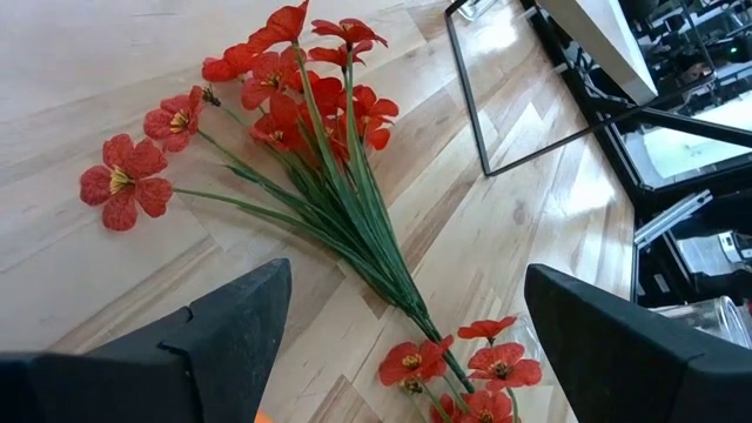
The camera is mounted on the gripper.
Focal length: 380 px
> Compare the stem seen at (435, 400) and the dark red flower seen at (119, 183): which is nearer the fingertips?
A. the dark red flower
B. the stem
A. the dark red flower
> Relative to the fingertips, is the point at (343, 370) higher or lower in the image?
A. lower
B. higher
A. lower
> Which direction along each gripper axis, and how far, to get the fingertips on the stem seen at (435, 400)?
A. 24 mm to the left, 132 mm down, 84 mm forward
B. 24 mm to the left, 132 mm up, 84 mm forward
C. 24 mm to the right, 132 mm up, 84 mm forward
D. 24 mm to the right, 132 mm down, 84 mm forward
D. 24 mm to the right, 132 mm down, 84 mm forward
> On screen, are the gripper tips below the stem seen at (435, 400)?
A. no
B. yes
A. no
